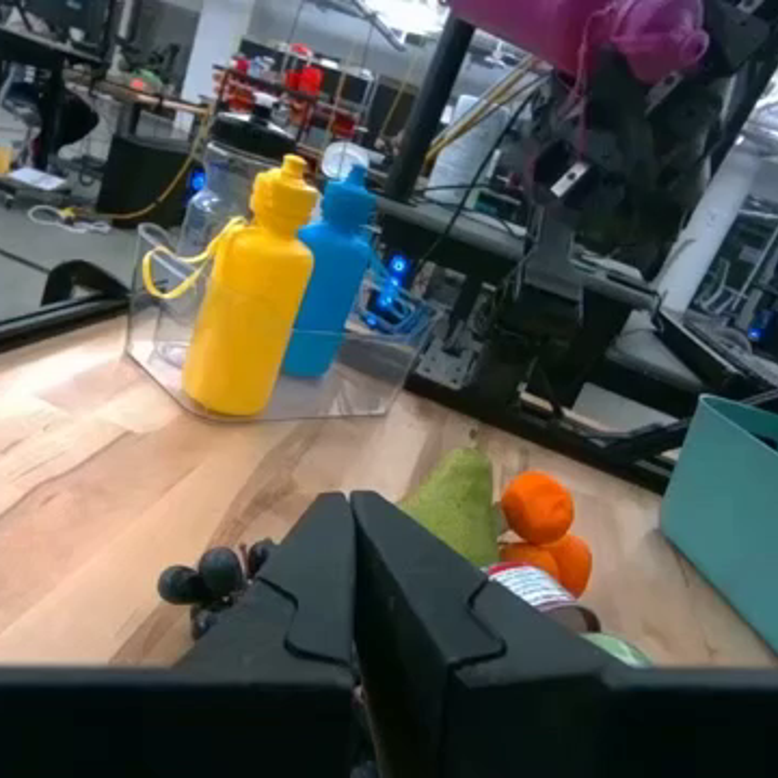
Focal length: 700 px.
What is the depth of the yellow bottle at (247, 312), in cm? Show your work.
True size ≈ 19.0 cm
Edges: (215, 411), (297, 159)
Size in the image = √((297 - 215)² + (411 - 159)²) = 265 px
Distance = focal length · true size / size in the image = 700 · 19.0 / 265 = 50.2 cm
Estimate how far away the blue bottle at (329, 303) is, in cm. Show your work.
True size ≈ 16.6 cm
Edges: (321, 375), (345, 180)
Size in the image = √((345 - 321)² + (375 - 180)²) = 196 px
Distance = focal length · true size / size in the image = 700 · 16.6 / 196 = 59.3 cm
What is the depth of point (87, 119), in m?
4.105
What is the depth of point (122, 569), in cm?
34.3
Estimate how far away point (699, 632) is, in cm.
46.8
